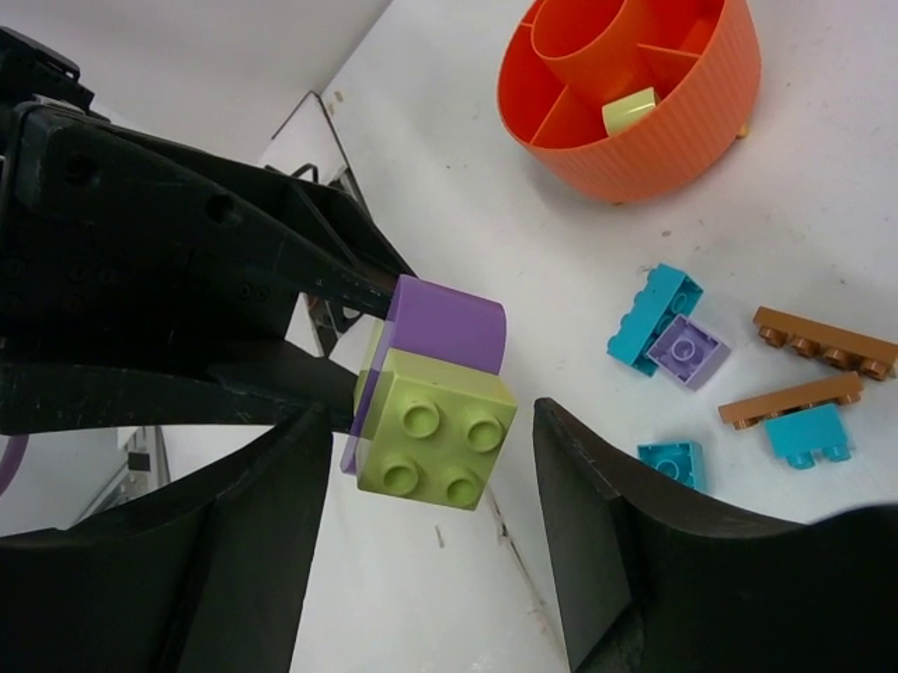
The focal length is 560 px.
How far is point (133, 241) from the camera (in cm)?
16.0
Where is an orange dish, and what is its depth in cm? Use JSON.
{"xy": [581, 55], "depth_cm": 30.3}
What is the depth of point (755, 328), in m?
0.317
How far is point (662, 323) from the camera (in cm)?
33.3
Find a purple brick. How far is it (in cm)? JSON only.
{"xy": [691, 354], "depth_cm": 31.5}
